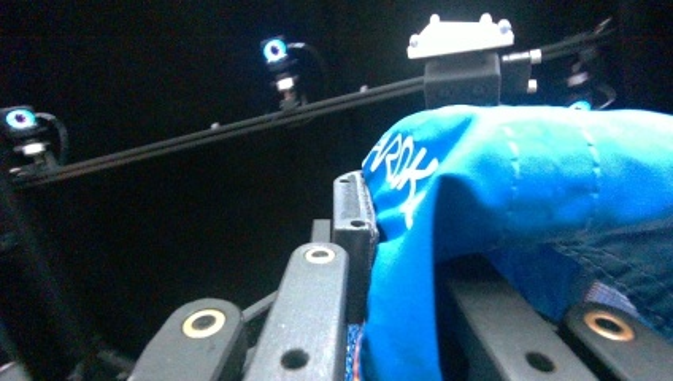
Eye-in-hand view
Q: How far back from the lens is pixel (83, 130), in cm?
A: 121.4 cm
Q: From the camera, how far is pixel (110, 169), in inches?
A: 45.7 in
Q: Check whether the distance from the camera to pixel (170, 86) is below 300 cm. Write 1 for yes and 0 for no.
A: 1
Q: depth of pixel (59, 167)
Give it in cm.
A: 116.3 cm
